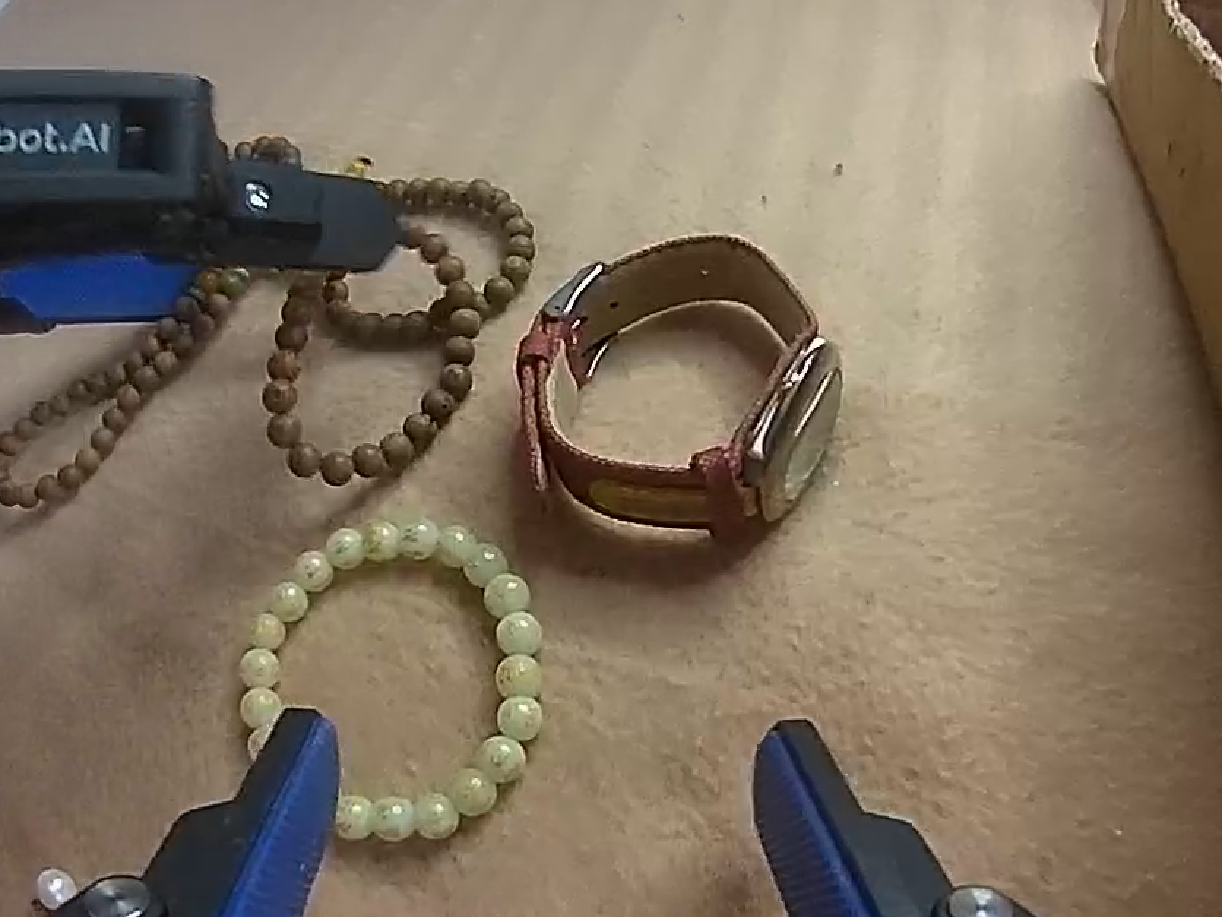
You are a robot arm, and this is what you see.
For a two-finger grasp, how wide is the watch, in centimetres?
Roughly 5.6 cm.
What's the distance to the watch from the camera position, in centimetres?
Roughly 14.2 cm.
